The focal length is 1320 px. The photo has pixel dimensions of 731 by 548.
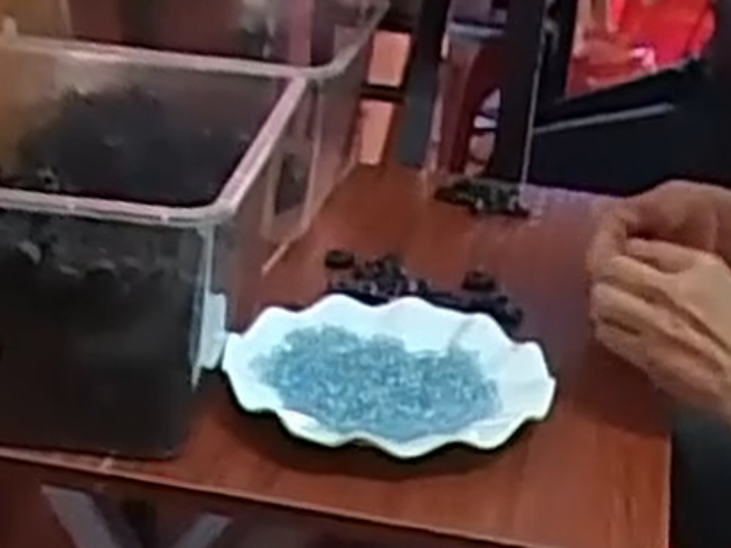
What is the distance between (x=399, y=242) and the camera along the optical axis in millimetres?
984

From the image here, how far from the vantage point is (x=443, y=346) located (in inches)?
31.24

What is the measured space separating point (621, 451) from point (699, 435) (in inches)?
5.00

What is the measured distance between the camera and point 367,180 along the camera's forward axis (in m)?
1.12

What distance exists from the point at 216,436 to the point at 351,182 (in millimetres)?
455

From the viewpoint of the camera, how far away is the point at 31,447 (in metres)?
0.67

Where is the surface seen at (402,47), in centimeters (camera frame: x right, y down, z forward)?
(5.7, -33.6, 200.0)

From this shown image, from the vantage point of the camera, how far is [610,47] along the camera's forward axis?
214.7cm

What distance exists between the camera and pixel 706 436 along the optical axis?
0.84 metres

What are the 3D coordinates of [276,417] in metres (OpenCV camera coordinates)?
(-0.046, 0.076, 0.689)

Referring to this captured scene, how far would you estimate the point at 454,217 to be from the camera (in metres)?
1.04

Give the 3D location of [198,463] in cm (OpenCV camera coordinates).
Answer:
(-8.5, 9.7, 67.0)

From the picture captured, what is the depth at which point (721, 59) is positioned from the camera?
4.439 feet

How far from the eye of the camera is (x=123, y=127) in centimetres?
103.6
